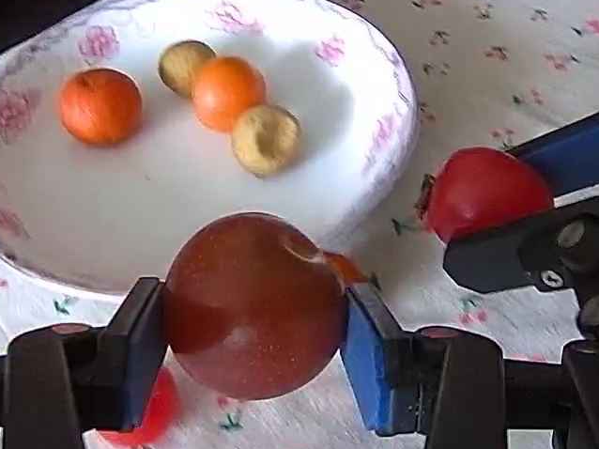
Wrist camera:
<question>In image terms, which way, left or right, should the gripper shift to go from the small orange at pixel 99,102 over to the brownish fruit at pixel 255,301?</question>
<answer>right</answer>
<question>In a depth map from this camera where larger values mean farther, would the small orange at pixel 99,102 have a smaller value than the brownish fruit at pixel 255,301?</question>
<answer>no</answer>
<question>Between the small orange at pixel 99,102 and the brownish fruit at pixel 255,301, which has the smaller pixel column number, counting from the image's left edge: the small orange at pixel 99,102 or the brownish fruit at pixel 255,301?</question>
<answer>the small orange</answer>
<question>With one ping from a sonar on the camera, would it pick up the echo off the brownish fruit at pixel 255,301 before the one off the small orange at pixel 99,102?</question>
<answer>yes</answer>
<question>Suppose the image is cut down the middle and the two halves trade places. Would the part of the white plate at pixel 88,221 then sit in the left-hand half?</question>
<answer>no</answer>
